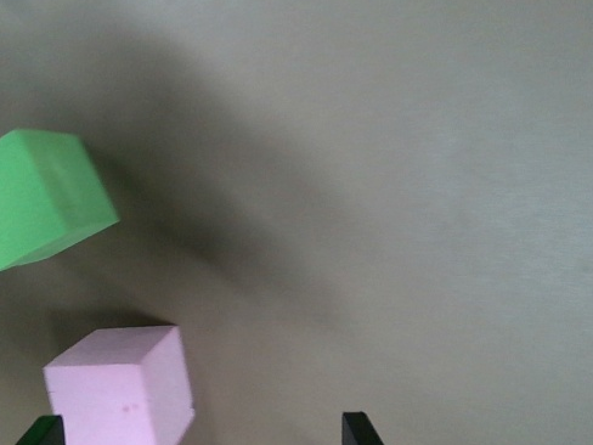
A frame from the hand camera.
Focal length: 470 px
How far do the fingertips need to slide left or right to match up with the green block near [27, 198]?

89 millimetres left

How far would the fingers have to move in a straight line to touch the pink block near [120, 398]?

96 millimetres

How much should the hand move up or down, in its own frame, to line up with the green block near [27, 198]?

76 millimetres up

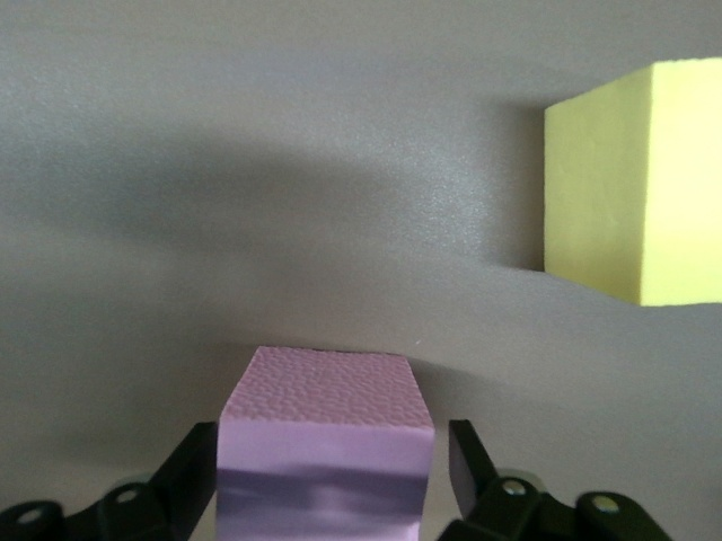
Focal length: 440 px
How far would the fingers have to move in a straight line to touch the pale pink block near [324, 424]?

50 millimetres

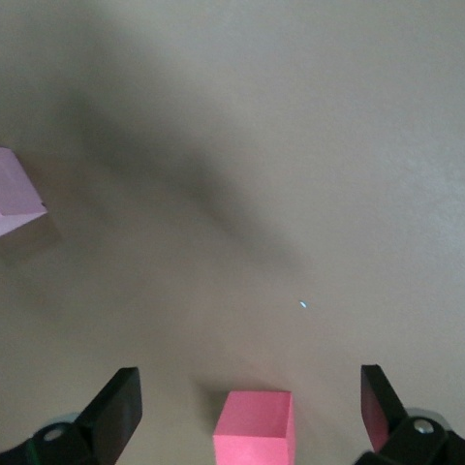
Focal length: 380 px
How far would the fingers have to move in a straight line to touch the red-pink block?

164 millimetres

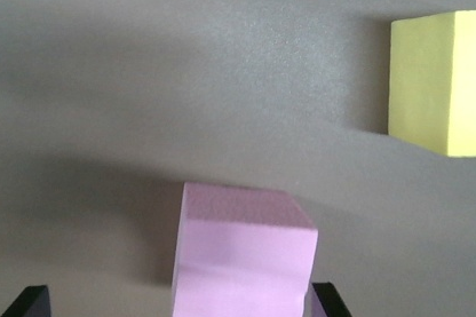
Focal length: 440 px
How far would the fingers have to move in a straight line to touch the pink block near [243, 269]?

42 millimetres

